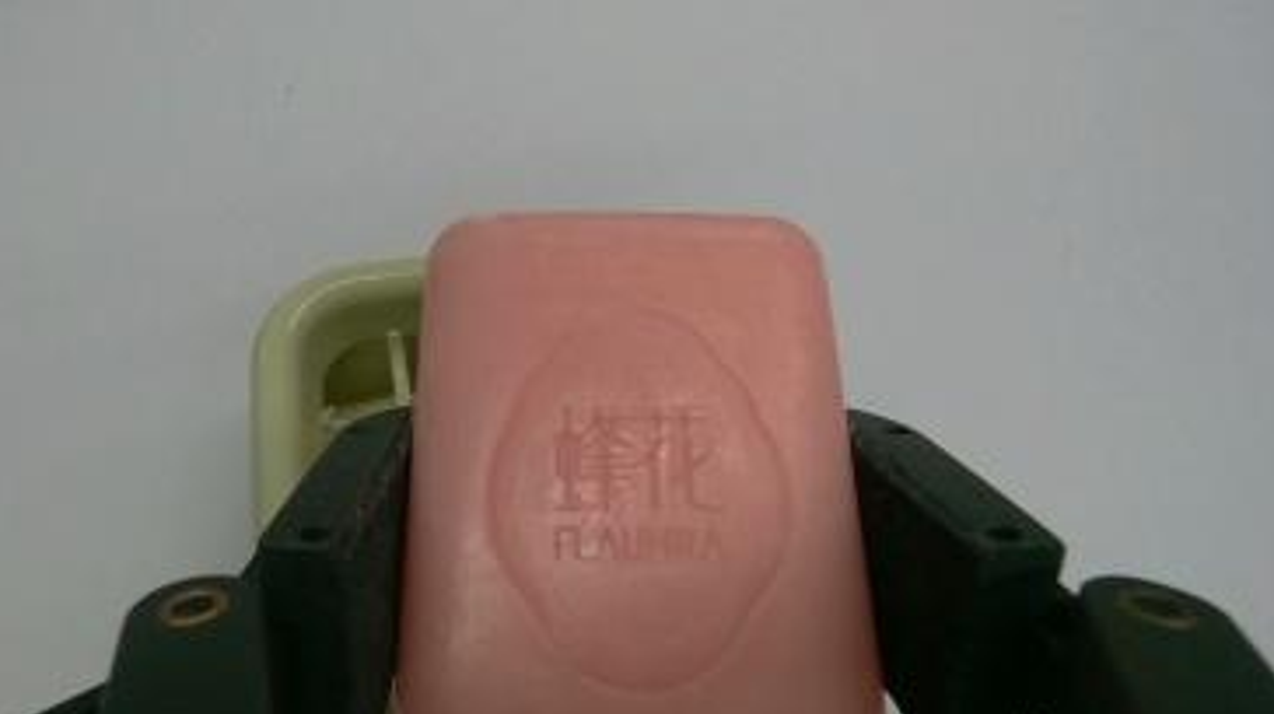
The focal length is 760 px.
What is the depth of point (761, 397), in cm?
8.4
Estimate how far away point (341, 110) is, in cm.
20.7
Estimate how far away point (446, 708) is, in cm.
7.4
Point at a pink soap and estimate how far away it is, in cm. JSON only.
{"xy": [638, 698], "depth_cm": 7.3}
